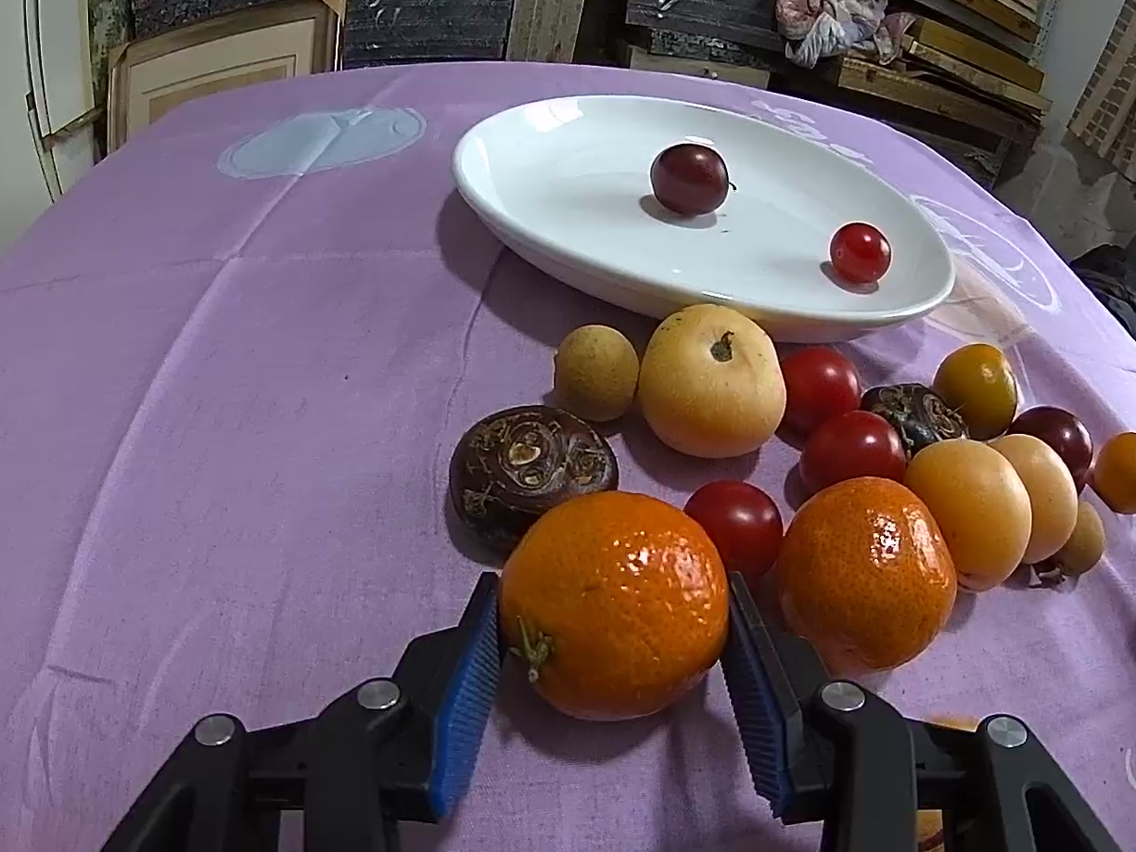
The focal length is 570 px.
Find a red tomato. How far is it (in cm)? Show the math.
Pixel: (741, 520)
Edges: (711, 482), (772, 565)
Size in pixels = sqrt((772 - 711)^2 + (565 - 482)^2) = 103 px
True size: about 2.6 cm
Distance = focal length * true size / size in pixels = 570 * 2.6 / 103 = 14.4 cm
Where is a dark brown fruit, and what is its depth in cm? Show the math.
Pixel: (529, 457)
Edges: (454, 509), (592, 428)
Size in pixels = sqrt((592 - 454)^2 + (509 - 428)^2) = 160 px
True size: about 4.1 cm
Distance = focal length * true size / size in pixels = 570 * 4.1 / 160 = 14.6 cm
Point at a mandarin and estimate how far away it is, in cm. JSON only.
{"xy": [612, 604], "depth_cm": 9.1}
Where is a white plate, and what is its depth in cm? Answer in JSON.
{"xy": [555, 176], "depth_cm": 28.5}
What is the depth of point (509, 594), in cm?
10.1
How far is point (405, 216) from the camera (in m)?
0.260
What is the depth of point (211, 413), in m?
0.160
